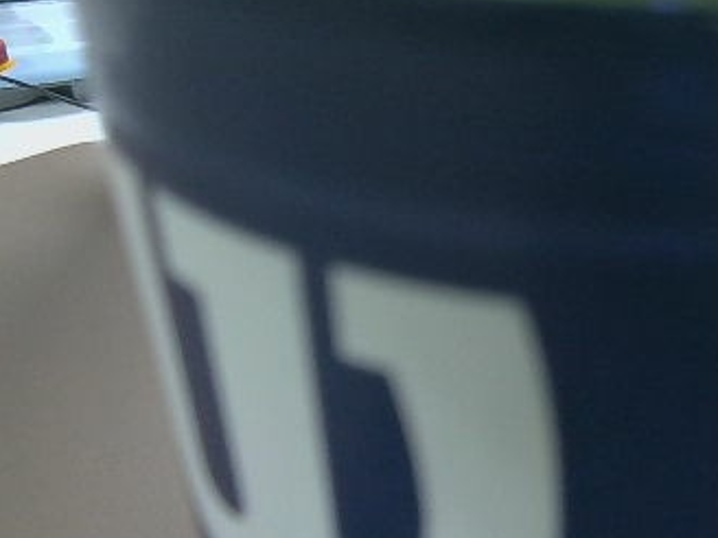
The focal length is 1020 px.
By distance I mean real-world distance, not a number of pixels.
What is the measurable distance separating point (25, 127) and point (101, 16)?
1.996 ft

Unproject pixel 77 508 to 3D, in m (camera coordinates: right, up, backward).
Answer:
(-0.083, -0.071, -0.311)

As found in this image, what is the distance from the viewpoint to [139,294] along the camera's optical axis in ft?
1.330

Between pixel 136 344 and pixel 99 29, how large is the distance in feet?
0.528

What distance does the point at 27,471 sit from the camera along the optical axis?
327mm

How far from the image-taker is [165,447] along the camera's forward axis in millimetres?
330

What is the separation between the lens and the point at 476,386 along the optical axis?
14.1 cm

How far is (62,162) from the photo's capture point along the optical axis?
51.2 cm

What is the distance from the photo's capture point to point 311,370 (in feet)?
0.518

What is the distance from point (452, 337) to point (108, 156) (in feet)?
1.300

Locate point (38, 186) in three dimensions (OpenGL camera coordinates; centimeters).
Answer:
(-14.6, 3.7, -49.2)

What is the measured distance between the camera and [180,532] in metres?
0.298

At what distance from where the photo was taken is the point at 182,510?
306 millimetres

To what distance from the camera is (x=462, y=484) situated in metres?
0.139

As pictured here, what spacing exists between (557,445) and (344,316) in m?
0.038

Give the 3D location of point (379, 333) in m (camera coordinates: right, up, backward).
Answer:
(0.003, -0.009, -0.150)
